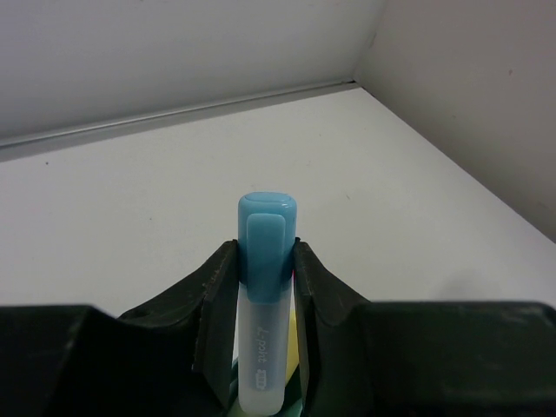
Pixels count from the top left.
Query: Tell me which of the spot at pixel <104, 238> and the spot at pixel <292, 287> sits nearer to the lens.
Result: That would be the spot at pixel <292, 287>.
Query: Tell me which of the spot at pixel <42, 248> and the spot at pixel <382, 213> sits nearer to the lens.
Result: That would be the spot at pixel <42, 248>.
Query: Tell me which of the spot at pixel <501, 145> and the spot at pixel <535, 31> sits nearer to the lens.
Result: That would be the spot at pixel <535, 31>.
